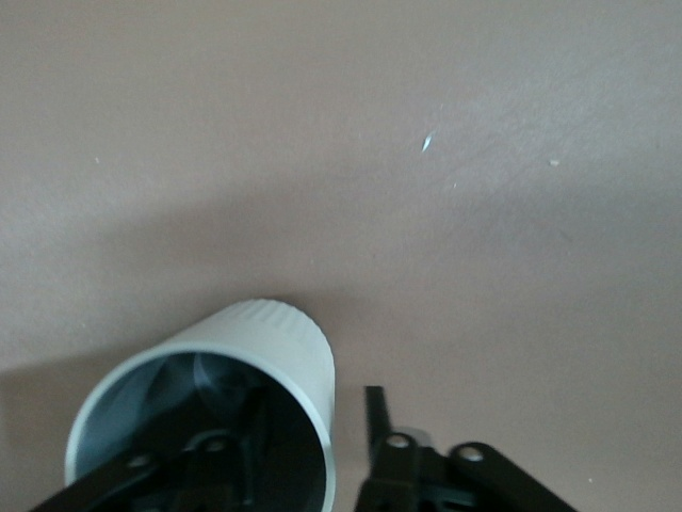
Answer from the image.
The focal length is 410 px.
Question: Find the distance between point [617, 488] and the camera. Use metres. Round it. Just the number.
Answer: 0.22

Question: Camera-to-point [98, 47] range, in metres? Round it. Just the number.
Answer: 0.21

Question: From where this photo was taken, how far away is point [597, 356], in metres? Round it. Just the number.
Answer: 0.22

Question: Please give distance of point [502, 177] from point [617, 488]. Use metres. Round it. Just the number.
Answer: 0.18

